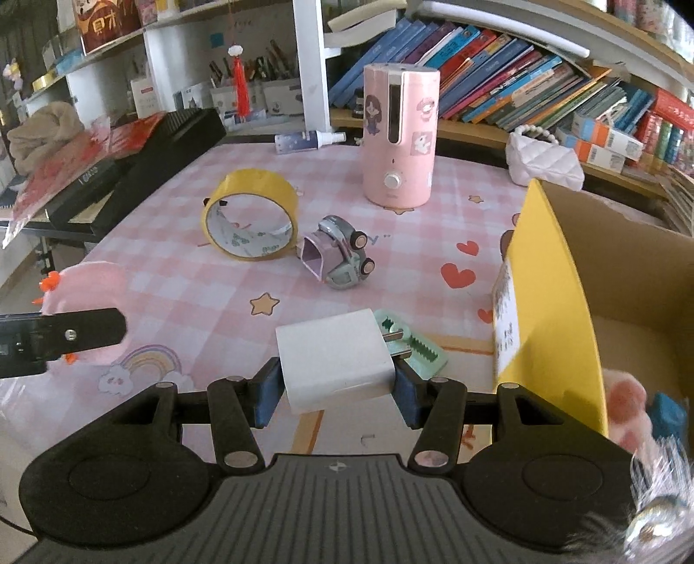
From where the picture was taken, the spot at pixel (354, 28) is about 15.7 in away.
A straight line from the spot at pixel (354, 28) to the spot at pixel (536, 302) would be 19.6 in long.
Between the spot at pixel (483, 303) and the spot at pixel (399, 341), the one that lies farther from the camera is the spot at pixel (483, 303).
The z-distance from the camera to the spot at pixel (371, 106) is 11.7 in.
